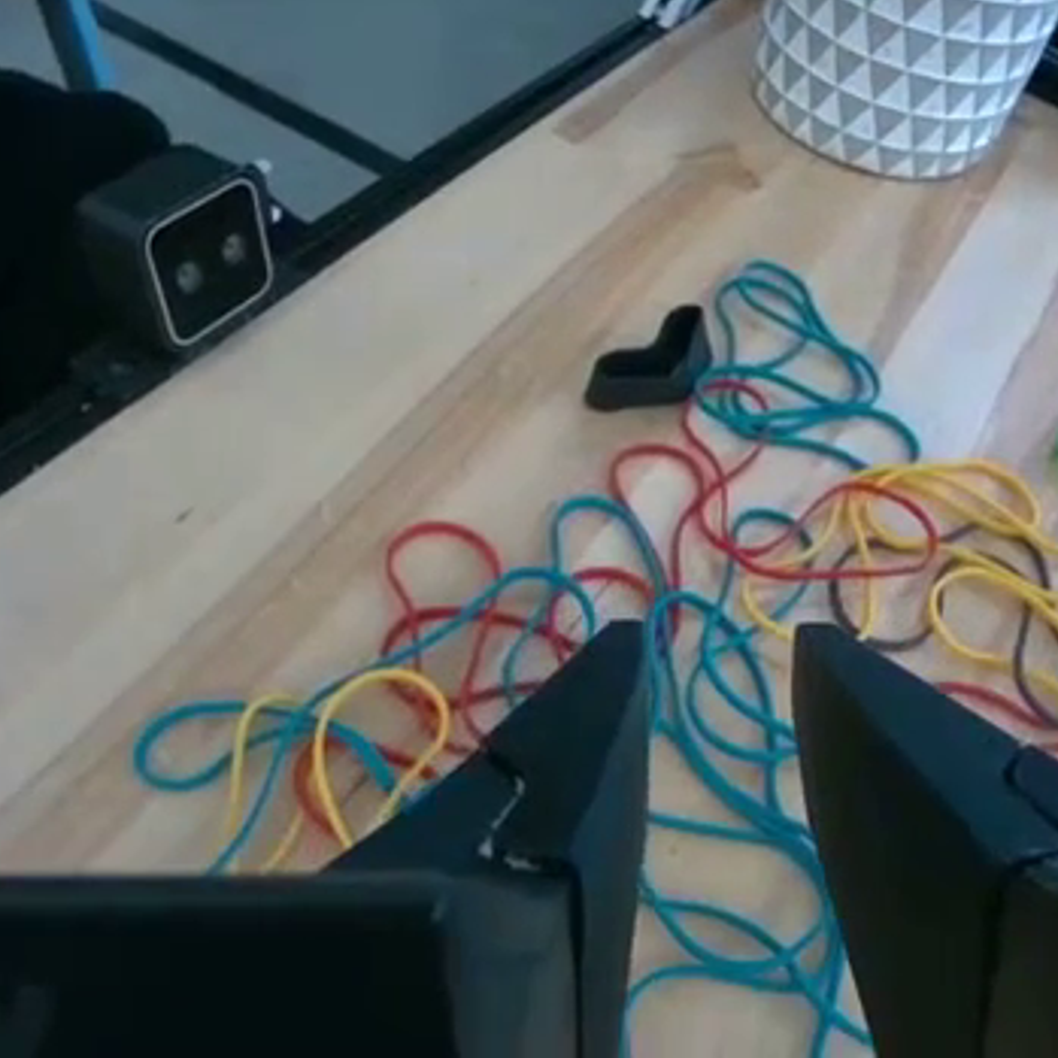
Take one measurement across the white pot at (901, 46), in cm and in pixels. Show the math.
Real size ≈ 12.1 cm
Edges: (759, 72), (1029, 72)
Size in pixels = 1029 - 759 = 270 px
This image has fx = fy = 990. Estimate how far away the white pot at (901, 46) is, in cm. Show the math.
Depth = focal length * real size / size in pixels = 990 * 12.1 / 270 = 44.4 cm
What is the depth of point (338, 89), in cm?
185.7
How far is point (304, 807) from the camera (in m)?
0.235
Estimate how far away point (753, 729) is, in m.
0.271
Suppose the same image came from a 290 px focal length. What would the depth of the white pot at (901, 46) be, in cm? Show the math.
Depth = focal length * real size / size in pixels = 290 * 12.1 / 270 = 13.0 cm
